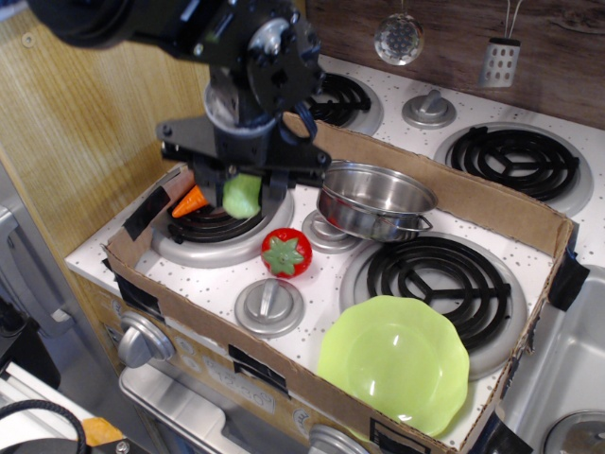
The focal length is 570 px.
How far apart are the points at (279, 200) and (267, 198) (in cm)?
0.7
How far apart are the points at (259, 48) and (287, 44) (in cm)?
1.4
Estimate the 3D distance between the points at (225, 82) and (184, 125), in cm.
7.5
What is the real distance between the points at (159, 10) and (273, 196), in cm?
18.0
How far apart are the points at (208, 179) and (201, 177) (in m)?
0.004
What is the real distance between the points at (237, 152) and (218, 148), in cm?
1.1
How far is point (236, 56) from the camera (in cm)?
22.1
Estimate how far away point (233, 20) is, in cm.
20.3
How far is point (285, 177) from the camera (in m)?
0.342
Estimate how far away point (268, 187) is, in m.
0.344
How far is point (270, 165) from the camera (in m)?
0.327
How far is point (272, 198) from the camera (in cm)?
35.7
